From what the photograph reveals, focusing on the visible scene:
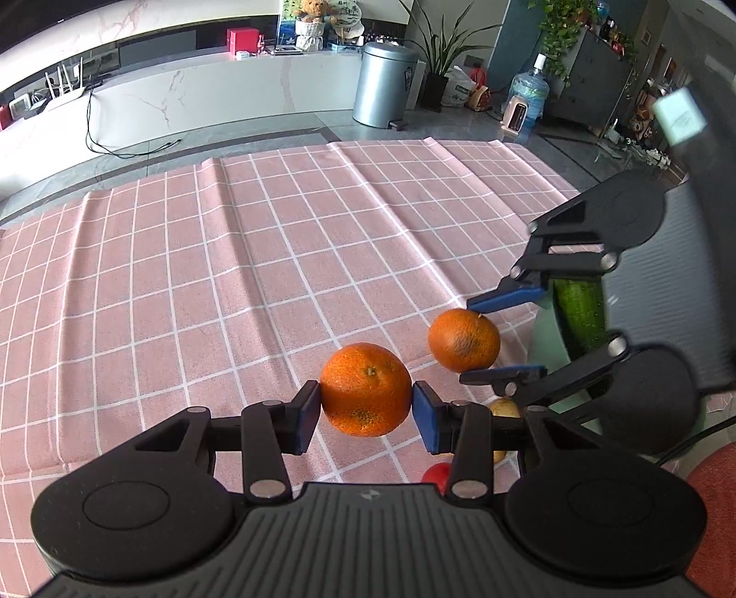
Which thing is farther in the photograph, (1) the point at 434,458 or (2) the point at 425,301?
(2) the point at 425,301

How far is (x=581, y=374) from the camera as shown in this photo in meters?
0.126

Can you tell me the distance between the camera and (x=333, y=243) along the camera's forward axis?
0.319 meters

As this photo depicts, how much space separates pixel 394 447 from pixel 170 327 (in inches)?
7.39

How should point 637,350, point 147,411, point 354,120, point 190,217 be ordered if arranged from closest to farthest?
1. point 637,350
2. point 147,411
3. point 190,217
4. point 354,120

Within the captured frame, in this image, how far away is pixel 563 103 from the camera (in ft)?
6.831

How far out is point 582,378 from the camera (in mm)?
125

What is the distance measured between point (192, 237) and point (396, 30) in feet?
6.295

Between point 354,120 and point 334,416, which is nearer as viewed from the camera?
point 334,416

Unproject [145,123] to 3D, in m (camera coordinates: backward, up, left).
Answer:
(-1.090, 0.751, 0.943)

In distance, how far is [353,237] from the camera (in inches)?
13.00

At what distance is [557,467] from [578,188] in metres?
1.963

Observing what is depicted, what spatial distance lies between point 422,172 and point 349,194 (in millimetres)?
126

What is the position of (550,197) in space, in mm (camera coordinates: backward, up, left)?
(-482, 165, -293)

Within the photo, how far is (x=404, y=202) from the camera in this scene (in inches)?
15.16

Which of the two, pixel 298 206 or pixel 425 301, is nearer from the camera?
pixel 425 301

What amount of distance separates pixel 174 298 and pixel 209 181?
172mm

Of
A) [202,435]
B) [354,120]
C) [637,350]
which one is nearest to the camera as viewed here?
[202,435]

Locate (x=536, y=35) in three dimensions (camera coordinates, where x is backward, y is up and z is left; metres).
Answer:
(-1.769, 1.995, -1.261)

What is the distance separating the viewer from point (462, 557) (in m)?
0.038

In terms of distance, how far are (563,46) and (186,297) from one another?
112.09 inches

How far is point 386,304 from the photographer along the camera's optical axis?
28.3 cm

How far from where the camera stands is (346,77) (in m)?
1.405
